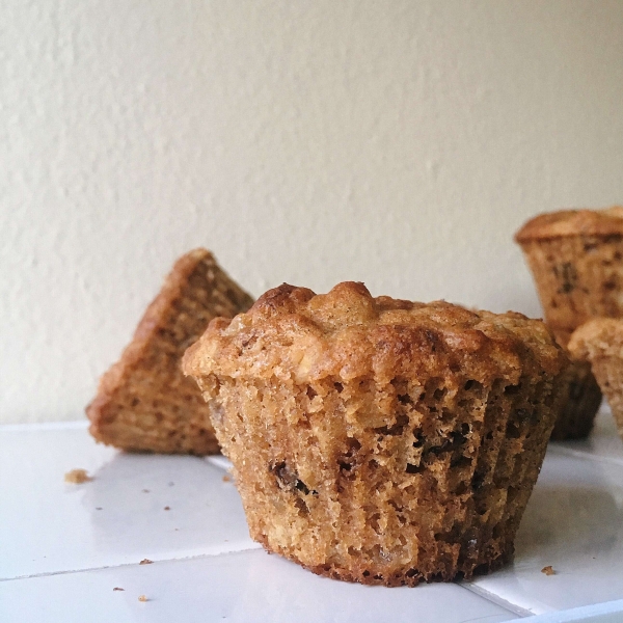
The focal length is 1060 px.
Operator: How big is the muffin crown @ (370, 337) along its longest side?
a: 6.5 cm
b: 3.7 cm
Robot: a
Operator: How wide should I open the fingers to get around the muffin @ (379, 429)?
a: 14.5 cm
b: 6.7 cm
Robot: b
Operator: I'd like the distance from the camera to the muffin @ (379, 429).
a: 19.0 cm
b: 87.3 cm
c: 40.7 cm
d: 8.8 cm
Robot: a
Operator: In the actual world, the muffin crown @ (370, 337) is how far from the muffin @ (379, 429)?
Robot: 1.7 cm
